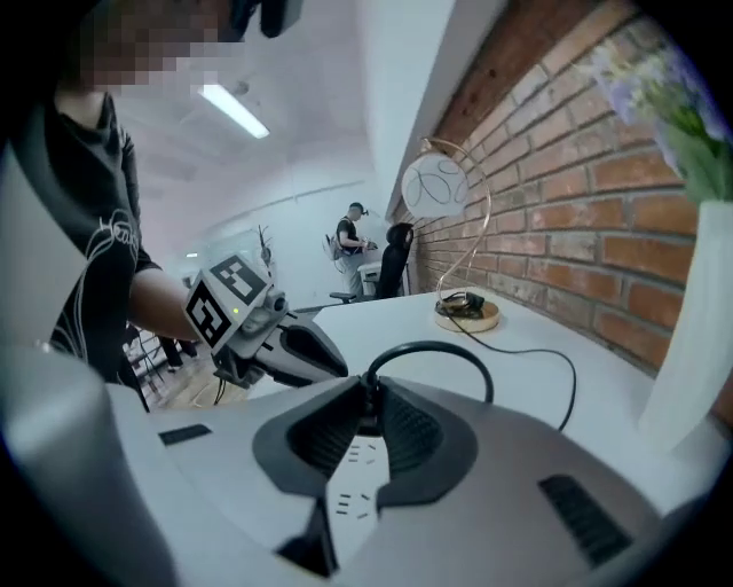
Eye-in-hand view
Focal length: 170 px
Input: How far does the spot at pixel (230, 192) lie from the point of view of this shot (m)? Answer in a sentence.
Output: The depth is 2.60 m.
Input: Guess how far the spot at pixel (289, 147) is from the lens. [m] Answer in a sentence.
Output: The depth is 2.41 m.
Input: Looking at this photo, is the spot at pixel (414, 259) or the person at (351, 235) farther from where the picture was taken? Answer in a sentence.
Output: It's the person at (351, 235).
